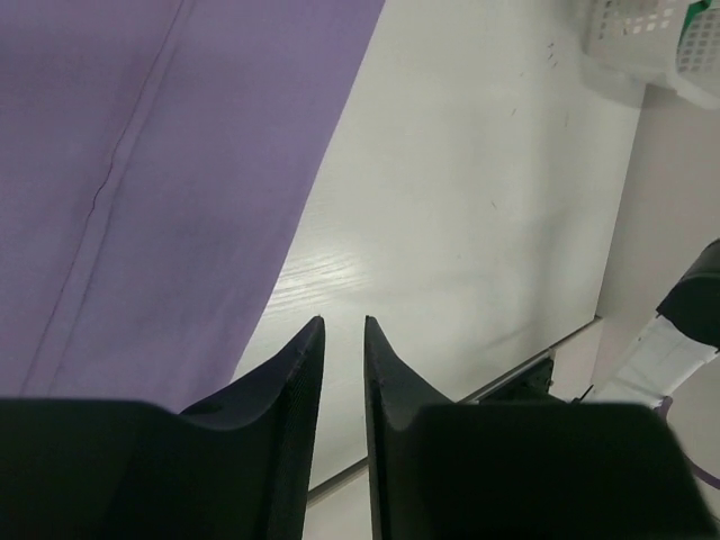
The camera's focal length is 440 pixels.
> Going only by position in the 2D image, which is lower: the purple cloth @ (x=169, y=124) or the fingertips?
the fingertips
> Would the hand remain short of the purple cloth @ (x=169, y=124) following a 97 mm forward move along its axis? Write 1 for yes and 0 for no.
1
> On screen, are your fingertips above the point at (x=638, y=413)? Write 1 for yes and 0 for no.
1
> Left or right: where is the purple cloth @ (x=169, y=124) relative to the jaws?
left
